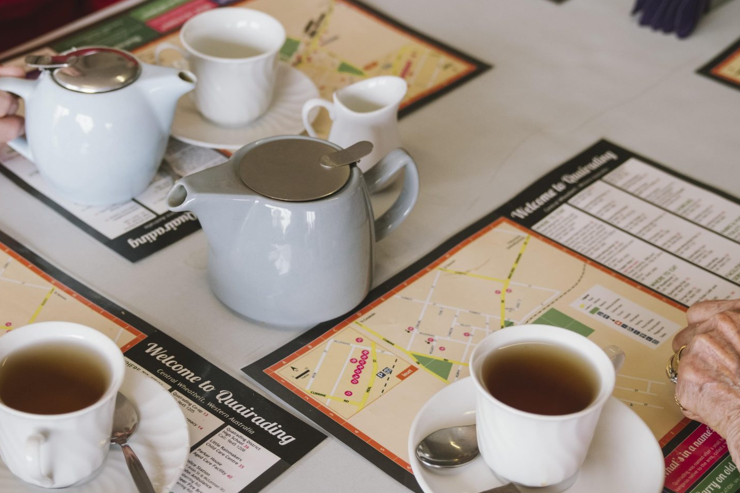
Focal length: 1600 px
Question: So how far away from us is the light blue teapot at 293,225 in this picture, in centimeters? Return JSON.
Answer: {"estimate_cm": 95.7}

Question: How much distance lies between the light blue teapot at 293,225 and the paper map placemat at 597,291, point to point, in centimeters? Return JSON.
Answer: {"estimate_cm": 21.9}

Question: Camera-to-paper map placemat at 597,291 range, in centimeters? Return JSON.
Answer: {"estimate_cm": 104.3}

